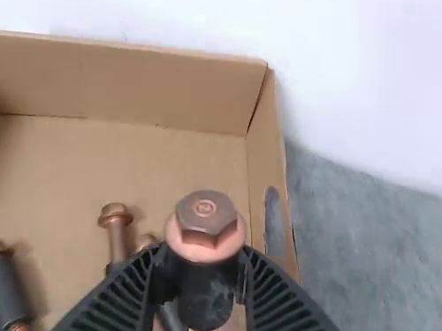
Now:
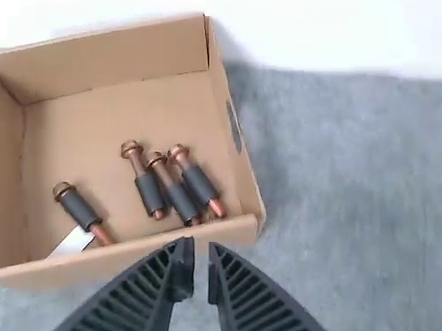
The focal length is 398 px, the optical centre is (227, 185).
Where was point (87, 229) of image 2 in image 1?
[3, 330]
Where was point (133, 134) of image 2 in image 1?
[126, 197]
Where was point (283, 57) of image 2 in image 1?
[341, 149]
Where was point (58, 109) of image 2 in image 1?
[31, 131]
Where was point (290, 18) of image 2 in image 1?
[372, 106]
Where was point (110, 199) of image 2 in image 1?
[59, 283]
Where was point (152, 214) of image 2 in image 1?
hidden
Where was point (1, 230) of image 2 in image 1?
out of view
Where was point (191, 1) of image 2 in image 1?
[255, 47]
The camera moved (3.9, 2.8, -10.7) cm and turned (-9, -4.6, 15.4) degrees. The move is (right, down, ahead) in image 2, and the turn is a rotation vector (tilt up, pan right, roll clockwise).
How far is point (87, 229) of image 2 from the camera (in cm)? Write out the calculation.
Match in image 1: (3, 330)
Lens distortion: small
Without the rotation = (3, 330) rotated by (9, 4.6, -15.4) degrees = (87, 304)
Parallax in y = 304 - 229 = 75 px
Pixels from centre = 304 - 185 = 119 px
Depth = (focal length · move down - pixels from centre · move ahead) / parallax = (398 · 2.8 - 119 · (-10.7)) / 75 = (1114.4 - (-1273.3)) / 75 = 2387.7 / 75 = 31.8 cm
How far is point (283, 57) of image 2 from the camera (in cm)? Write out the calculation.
Match in image 1: (341, 149)
Lens distortion: small
Without the rotation = (341, 149) rotated by (9, 4.6, -15.4) degrees = (357, 48)
Parallax in x = 357 - 283 = 74 px
Pixels from centre = 357 - 227 = 130 px
Depth = (focal length · move right - pixels from centre · move ahead) / parallax = (398 · 3.9 - 130 · (-10.7)) / 74 = (1552.2 - (-1391)) / 74 = 2943.2 / 74 = 39.8 cm
